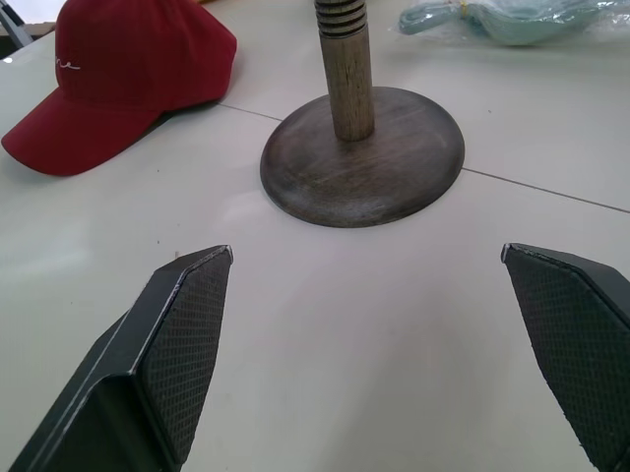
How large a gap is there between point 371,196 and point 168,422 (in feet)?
0.694

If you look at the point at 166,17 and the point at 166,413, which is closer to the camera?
the point at 166,413

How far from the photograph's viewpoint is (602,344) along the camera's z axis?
66mm

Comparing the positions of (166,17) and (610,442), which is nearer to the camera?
(610,442)

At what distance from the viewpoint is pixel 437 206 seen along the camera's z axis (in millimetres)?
253

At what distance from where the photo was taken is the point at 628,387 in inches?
2.40

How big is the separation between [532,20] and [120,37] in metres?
0.371

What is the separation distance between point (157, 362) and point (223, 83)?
0.401 m

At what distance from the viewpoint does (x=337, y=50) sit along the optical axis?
0.782 ft

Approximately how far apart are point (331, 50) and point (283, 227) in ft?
0.386

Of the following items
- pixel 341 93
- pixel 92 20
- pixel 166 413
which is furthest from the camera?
pixel 92 20

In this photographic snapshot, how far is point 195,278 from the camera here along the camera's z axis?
3.05 inches

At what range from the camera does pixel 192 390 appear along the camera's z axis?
7.2 centimetres

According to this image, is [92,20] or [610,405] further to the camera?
[92,20]

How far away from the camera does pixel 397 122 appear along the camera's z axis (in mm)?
299

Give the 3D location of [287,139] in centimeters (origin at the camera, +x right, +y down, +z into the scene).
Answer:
(-1.8, -8.0, 32.0)

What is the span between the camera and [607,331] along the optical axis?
6.5cm

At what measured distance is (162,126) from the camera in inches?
16.42

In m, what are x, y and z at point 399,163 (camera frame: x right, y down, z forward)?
(0.062, -0.051, 0.271)

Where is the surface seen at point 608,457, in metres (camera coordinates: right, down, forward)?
(0.051, 0.038, 0.065)

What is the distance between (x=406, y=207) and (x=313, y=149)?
3.58 inches

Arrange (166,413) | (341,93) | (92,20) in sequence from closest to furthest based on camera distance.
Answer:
(166,413), (341,93), (92,20)
